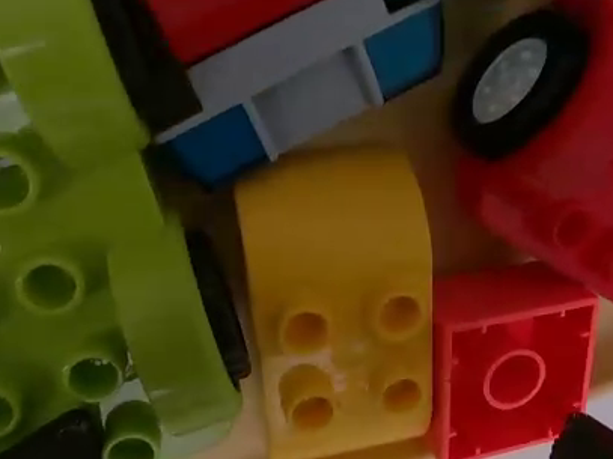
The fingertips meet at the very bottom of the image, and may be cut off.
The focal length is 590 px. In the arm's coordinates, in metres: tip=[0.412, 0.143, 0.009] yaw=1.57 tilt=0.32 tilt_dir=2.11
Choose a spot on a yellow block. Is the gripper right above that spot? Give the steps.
Yellow block: pixel (336, 303)
Going straight down, the gripper lands at: (309, 409)
Error right in the picture: about 0.006 m
Error up in the picture: about 0.020 m
Picture right, in the arm's axes = (cos(yaw), sin(yaw)) = (cos(1.57), sin(1.57)) = (0.001, 1.000)
Picture up, in the arm's axes = (-sin(yaw), cos(yaw)) = (-1.000, 0.001)
Move = error right * picture right + error up * picture up = 0.006 * (0.001, 1.000) + 0.020 * (-1.000, 0.001) = (-0.020, 0.006) m
New position = tip + move = (0.412, 0.143) + (-0.020, 0.006) = (0.392, 0.149) m
Length of the move = sqrt((-0.020)^2 + 0.006^2) = 0.021 m
Lined up (within 0.02 m)? 0.021 >= 0.02, so no
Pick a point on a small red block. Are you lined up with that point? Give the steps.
Small red block: pixel (514, 367)
Going straight down, the gripper lands at: (309, 409)
Error right in the picture: about 0.043 m
Error up in the picture: about 0.001 m
Picture right, in the arm's axes = (cos(yaw), sin(yaw)) = (cos(1.57), sin(1.57)) = (0.001, 1.000)
Picture up, in the arm's axes = (-sin(yaw), cos(yaw)) = (-1.000, 0.001)
Move = error right * picture right + error up * picture up = 0.043 * (0.001, 1.000) + 0.001 * (-1.000, 0.001) = (-0.001, 0.043) m
New position = tip + move = (0.412, 0.143) + (-0.001, 0.043) = (0.411, 0.186) m
Length of the move = sqrt((-0.001)^2 + 0.043^2) = 0.043 m
Lined up (within 0.02 m)? 0.043 >= 0.02, so no
